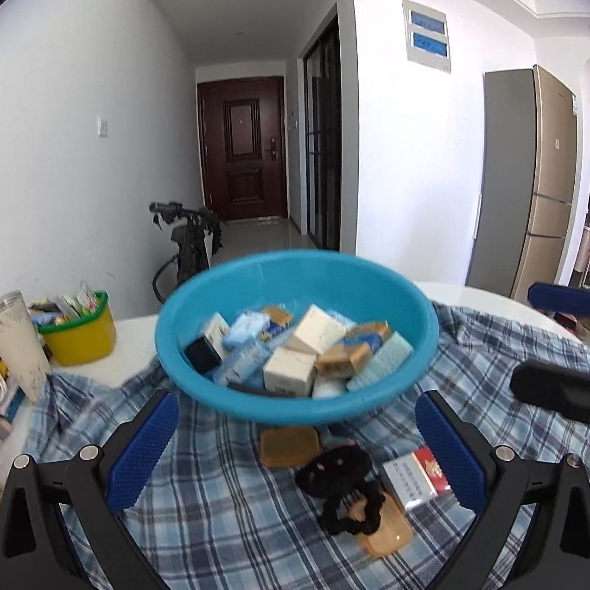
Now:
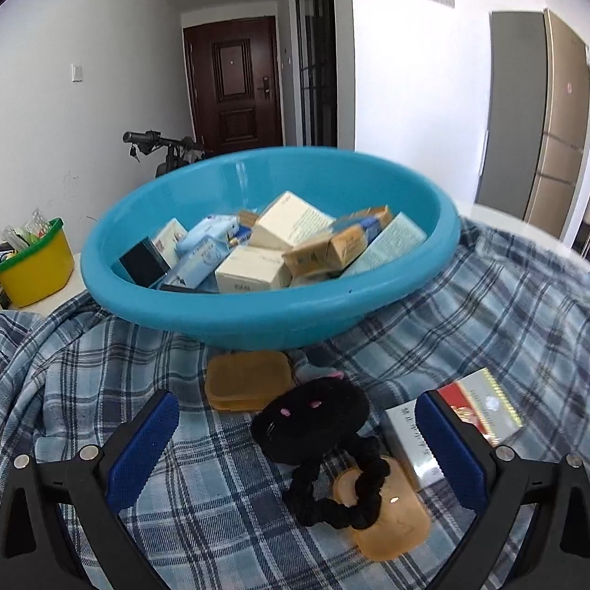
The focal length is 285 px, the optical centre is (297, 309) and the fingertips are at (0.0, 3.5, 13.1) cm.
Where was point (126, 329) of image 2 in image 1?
[189, 407]
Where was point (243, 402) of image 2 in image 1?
[286, 460]
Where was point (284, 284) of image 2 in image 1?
[313, 380]
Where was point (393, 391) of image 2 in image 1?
[387, 452]
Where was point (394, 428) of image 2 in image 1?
[387, 475]
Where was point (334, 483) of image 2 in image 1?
[350, 509]
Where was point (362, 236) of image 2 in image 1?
[369, 351]
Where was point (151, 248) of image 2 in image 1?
[209, 343]
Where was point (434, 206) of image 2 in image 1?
[422, 317]
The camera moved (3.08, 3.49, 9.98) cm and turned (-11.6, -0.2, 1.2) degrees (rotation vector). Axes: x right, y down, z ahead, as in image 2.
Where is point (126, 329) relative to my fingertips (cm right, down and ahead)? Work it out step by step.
Match in image 1: (189, 407)
Lens distortion: too large to triangulate
Depth by eye ≈ 22.5 cm
Right of the camera ≈ -15.6 cm
Down from the camera ≈ 1.8 cm
From the fingertips = (right, down, depth) - fingertips = (-15.6, 1.8, 22.5) - (0.0, 3.5, 13.1) = (-15.6, -1.7, 9.4) cm
Would the fingertips close on that exact spot? no
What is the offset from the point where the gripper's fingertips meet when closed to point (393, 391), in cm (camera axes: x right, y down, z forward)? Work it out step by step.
Match in image 1: (387, 452)
Lens distortion: too large to triangulate
Depth by eye ≈ 18.4 cm
Right of the camera ≈ 6.6 cm
Down from the camera ≈ 5.7 cm
From the fingertips = (right, down, depth) - fingertips = (6.6, 5.7, 18.4) - (0.0, 3.5, 13.1) = (6.6, 2.2, 5.3) cm
Would the fingertips close on that exact spot? no
